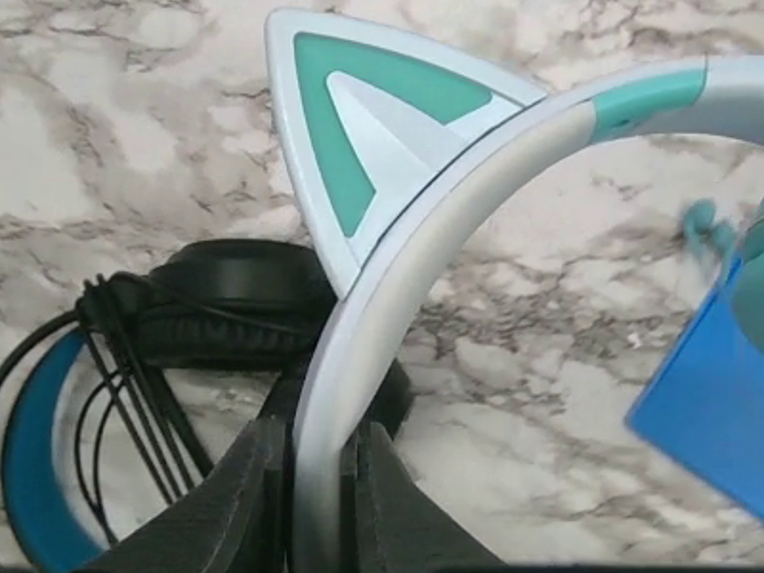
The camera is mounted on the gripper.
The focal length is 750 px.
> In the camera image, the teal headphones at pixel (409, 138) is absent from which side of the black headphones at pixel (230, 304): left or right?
Left
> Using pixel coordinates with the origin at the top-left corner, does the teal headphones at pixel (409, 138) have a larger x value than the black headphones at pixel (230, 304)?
Yes
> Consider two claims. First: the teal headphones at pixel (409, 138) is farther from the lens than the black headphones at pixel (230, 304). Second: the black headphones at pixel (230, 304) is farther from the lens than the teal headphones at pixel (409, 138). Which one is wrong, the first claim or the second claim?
The first claim
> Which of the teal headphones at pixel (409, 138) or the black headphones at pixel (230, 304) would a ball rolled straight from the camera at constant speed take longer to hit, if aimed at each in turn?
The black headphones
